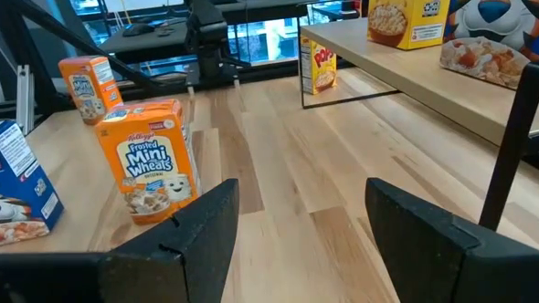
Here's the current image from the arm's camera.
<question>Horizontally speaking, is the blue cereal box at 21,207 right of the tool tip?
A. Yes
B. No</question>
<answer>B</answer>
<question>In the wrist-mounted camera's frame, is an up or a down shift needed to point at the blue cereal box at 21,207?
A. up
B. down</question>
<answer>B</answer>
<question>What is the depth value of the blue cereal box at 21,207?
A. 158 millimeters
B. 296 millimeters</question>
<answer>B</answer>
